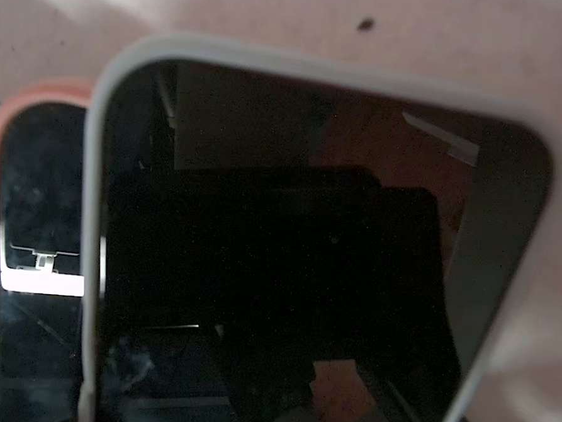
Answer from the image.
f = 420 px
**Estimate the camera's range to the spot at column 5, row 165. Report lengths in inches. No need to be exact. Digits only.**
3

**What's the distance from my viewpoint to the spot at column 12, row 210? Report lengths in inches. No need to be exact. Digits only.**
3

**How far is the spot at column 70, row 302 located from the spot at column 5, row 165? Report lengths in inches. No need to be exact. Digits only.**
1

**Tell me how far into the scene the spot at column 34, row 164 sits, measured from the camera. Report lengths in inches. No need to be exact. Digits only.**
3

